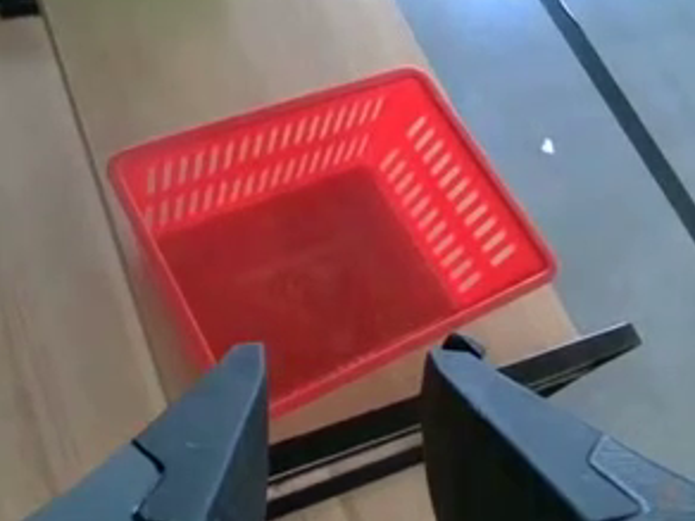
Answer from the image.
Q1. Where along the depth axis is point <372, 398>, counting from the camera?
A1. 30.8 cm.

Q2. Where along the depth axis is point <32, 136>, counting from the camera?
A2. 50.2 cm.

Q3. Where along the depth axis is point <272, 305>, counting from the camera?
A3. 33.6 cm.

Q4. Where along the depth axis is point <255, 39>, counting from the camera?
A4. 40.5 cm.

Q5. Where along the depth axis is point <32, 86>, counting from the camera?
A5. 51.8 cm.

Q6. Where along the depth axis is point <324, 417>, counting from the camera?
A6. 29.8 cm.

